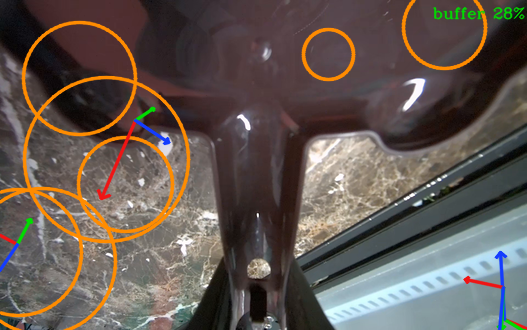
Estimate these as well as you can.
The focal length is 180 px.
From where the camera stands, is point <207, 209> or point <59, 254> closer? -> point <207, 209>
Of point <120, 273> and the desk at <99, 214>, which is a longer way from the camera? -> point <120, 273>
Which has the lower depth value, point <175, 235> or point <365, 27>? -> point <365, 27>
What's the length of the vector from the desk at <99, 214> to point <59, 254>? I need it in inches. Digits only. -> 3.7
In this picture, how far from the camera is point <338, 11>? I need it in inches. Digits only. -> 2.8
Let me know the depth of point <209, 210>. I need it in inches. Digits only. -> 5.4
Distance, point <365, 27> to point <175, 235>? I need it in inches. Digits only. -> 6.9
